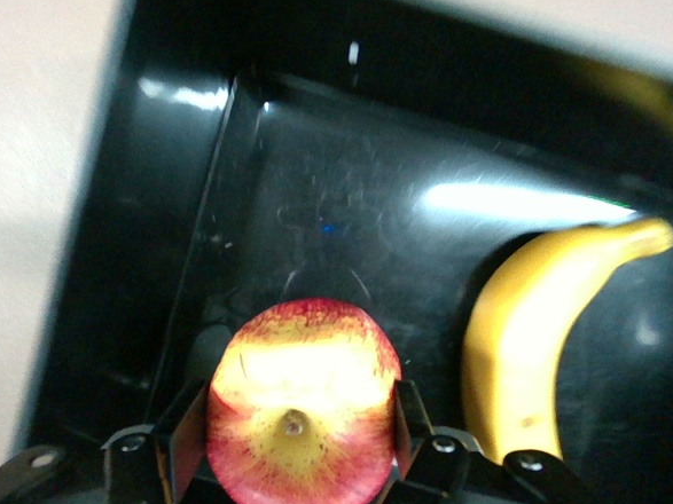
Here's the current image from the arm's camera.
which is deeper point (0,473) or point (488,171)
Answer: point (488,171)
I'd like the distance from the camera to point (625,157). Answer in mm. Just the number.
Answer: 207
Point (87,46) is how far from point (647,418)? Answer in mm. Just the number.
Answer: 358
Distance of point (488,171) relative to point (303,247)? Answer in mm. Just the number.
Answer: 105
